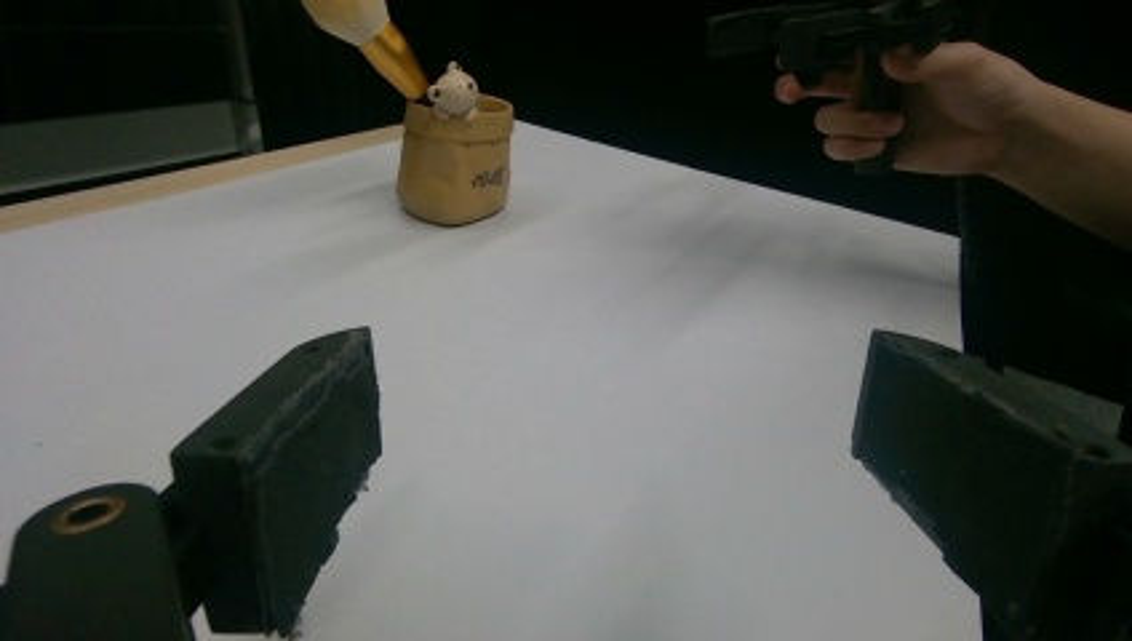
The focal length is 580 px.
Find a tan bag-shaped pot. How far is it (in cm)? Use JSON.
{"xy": [455, 174], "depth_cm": 39.3}
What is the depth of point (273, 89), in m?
1.815
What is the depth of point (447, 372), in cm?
27.6
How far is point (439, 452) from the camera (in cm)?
23.3
